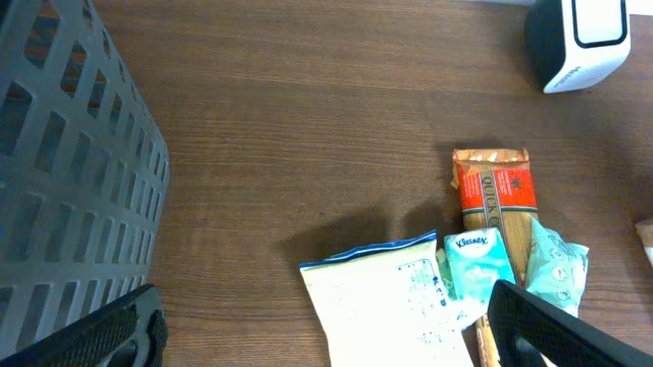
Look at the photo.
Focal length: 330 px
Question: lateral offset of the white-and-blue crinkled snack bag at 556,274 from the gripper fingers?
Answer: 8.5 inches right.

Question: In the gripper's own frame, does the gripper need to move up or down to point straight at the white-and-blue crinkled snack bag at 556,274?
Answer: Down.

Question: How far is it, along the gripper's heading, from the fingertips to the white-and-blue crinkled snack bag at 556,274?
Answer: 6.7 inches.

